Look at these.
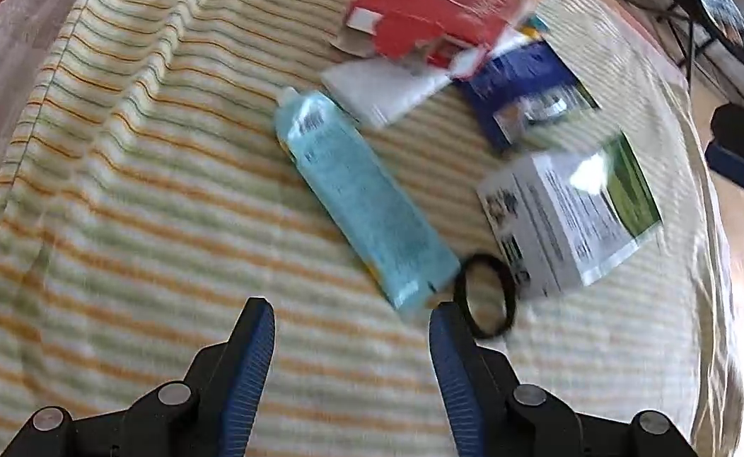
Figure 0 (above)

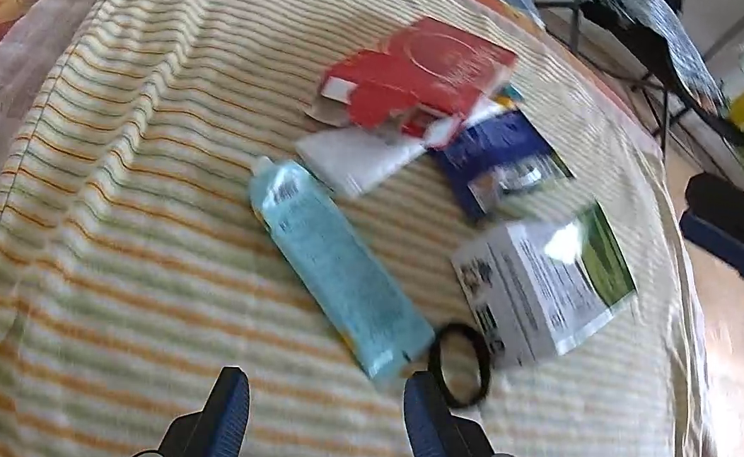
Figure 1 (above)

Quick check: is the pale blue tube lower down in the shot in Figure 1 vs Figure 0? Yes.
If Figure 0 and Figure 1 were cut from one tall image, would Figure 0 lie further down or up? Down.
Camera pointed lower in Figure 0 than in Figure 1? Yes.
